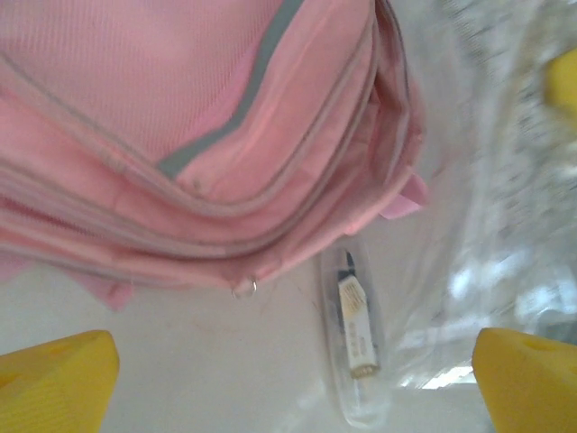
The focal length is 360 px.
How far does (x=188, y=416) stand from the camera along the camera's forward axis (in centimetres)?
22.1

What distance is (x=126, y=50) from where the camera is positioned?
0.161 m

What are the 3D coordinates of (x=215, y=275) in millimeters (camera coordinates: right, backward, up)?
(-37, -182, -31)

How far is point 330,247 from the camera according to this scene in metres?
0.288

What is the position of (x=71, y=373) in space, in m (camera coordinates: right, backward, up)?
(-0.046, -0.075, -0.034)

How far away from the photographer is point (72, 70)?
5.77 inches

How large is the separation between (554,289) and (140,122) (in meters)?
0.447

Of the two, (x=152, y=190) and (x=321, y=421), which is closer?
(x=152, y=190)

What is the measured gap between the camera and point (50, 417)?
2.70 inches

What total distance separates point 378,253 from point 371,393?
111 millimetres

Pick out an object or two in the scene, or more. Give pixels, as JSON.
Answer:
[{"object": "small clear case", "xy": [356, 338]}]

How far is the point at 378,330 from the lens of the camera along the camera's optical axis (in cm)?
28.6

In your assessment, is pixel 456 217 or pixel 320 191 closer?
pixel 320 191

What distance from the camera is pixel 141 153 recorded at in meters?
0.155

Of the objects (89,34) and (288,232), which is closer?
(89,34)

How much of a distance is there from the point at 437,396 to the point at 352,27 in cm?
29.6

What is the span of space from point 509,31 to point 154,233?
553 millimetres

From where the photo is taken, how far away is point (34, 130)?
0.138 m
